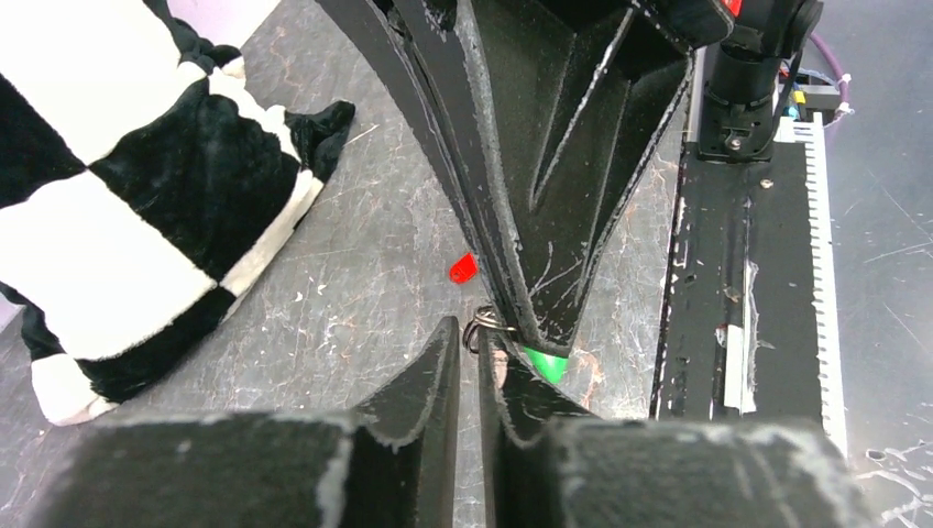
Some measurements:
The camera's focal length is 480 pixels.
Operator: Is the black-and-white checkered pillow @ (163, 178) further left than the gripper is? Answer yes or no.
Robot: Yes.
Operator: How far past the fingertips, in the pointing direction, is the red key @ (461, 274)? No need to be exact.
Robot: Roughly 21 cm ahead of the tips.
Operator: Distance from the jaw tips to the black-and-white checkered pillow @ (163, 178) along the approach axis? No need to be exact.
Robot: 24 cm in the pointing direction.
